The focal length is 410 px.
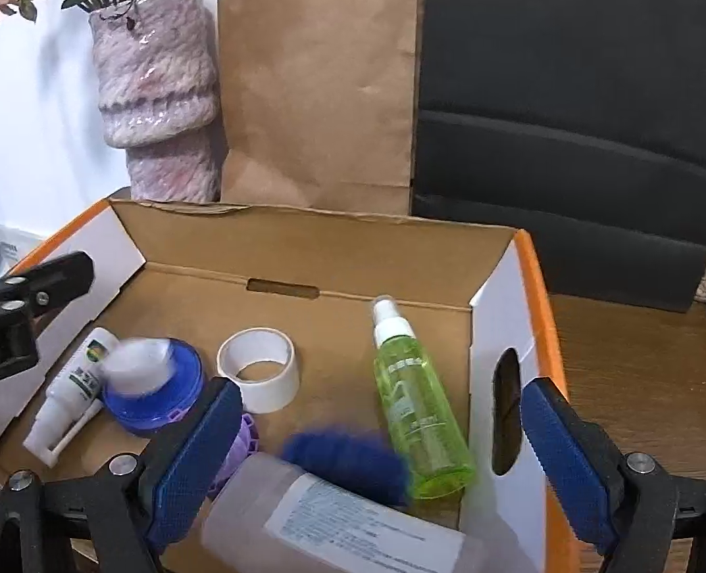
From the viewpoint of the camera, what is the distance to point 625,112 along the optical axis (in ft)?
0.663

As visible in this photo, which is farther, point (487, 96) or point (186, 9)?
point (186, 9)

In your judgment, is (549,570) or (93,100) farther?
(93,100)

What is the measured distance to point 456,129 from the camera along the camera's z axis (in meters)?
0.251

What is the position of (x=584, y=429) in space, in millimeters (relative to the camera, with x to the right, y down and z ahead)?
(53, 34, 79)

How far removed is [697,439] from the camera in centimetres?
16.6

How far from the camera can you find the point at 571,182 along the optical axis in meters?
0.242

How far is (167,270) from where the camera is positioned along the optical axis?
0.318 m

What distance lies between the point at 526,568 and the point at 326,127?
1.058ft

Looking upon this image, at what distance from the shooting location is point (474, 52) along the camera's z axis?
218 millimetres

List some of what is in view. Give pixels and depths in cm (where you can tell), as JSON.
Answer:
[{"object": "green spray bottle", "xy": [422, 409], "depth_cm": 17.5}, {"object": "cardboard box", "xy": [323, 244], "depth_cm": 26.8}, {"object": "blue cap", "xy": [345, 465]}, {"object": "table", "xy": [685, 415], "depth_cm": 18.1}]

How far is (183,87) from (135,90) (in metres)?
0.047

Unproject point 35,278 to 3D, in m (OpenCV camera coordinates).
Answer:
(-0.118, -0.001, 0.115)

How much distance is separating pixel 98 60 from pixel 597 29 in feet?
1.349

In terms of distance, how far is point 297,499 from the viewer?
110 millimetres

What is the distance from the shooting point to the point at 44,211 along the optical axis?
66.3 centimetres

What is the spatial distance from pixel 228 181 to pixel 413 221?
23.5cm

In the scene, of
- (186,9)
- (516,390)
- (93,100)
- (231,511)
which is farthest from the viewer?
(93,100)
